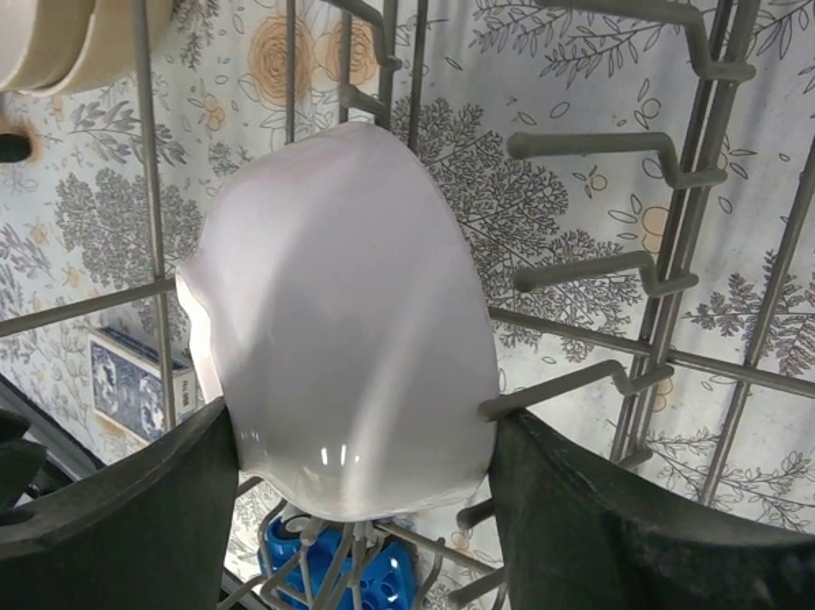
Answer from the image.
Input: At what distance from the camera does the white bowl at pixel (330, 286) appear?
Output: 122 mm
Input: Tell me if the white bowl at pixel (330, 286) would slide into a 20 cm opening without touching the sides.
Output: Yes
